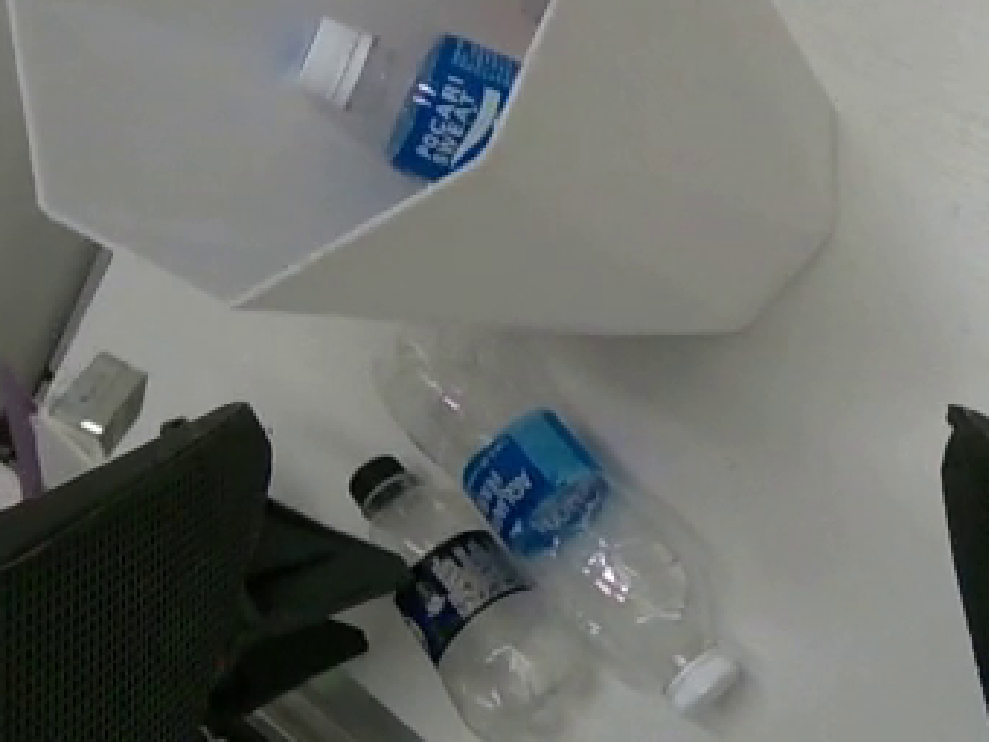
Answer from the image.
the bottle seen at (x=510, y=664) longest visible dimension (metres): 0.16
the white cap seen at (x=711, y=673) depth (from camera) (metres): 0.48
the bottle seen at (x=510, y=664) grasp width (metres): 0.05
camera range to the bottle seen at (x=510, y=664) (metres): 0.53
